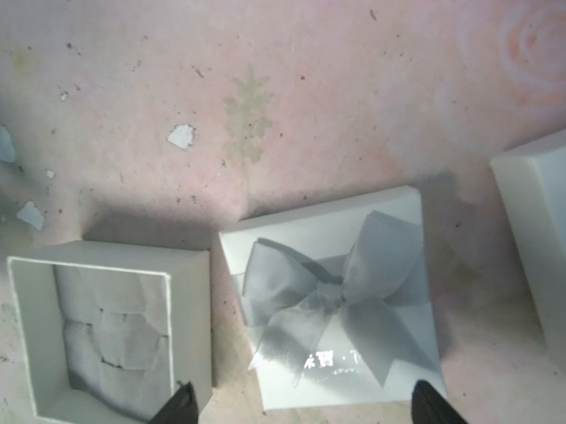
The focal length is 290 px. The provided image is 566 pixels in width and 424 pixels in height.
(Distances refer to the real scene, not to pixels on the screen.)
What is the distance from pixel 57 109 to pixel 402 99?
156 mm

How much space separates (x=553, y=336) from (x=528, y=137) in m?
0.07

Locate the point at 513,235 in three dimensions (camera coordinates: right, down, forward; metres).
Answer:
(0.089, 0.009, 0.109)

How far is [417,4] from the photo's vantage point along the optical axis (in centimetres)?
10.7

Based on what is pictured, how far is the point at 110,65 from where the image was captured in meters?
0.14

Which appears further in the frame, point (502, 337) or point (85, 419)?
point (85, 419)

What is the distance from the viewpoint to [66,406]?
5.77 inches

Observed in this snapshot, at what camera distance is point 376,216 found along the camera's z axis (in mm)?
100

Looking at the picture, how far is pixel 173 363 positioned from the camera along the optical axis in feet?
0.39

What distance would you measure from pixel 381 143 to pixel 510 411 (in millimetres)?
120

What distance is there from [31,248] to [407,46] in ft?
0.66

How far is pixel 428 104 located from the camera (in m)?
0.11

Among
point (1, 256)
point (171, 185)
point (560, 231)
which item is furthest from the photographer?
point (1, 256)

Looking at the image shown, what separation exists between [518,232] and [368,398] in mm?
81

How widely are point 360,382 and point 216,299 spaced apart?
74 millimetres

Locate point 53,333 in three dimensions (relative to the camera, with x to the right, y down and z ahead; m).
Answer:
(-0.111, 0.055, 0.146)

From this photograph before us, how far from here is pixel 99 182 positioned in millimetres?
148

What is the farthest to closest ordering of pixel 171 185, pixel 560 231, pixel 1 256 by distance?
pixel 1 256 > pixel 171 185 > pixel 560 231

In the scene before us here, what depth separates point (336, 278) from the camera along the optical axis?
0.10 meters

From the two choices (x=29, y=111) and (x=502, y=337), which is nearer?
(x=502, y=337)

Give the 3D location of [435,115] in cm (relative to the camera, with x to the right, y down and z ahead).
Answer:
(5.7, -3.4, 11.0)

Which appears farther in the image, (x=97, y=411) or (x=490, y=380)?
(x=97, y=411)

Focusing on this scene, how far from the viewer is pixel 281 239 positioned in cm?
11.0
